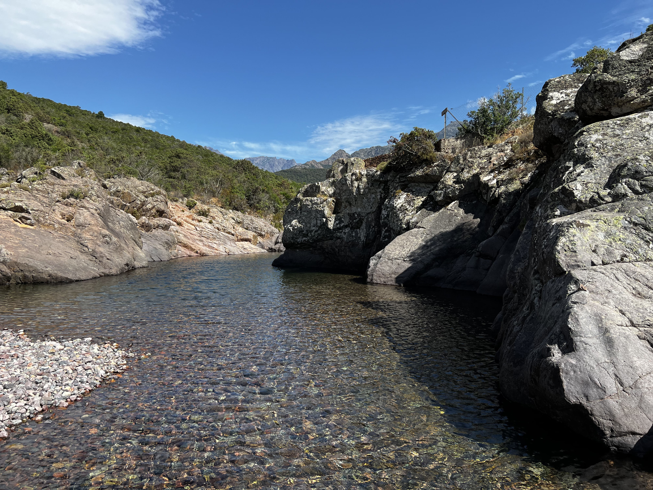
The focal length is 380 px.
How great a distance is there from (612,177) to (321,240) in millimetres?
29679

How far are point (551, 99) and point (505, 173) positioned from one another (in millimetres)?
6497

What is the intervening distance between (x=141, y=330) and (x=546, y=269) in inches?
539

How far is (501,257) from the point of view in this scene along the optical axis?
71.5 ft

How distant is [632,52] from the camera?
588 inches

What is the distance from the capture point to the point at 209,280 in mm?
28266

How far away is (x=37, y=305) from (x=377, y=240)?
24928 mm

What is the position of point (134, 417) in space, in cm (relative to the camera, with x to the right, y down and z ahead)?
(-403, 361, 807)

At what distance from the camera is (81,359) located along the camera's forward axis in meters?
10.7

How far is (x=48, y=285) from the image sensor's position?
2352 centimetres

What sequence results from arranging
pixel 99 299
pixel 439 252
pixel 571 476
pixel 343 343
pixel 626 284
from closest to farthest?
pixel 571 476 → pixel 626 284 → pixel 343 343 → pixel 99 299 → pixel 439 252

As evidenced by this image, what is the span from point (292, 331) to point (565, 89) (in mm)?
18087

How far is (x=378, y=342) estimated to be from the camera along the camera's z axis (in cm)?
1339

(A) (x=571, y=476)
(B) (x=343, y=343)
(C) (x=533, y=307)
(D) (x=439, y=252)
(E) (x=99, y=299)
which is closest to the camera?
(A) (x=571, y=476)

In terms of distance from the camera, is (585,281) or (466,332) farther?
(466,332)

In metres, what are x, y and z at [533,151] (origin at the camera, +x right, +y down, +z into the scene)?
(13.34, -5.99, 24.77)

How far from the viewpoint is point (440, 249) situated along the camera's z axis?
26.3 metres

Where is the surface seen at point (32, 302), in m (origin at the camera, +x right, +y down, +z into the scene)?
(-14.28, 2.77, 18.66)

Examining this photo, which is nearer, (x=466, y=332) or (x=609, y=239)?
(x=609, y=239)

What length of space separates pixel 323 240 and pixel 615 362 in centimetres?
3293

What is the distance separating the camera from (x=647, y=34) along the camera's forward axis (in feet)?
51.0

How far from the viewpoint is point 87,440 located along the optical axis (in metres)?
7.17

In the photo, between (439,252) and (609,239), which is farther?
(439,252)
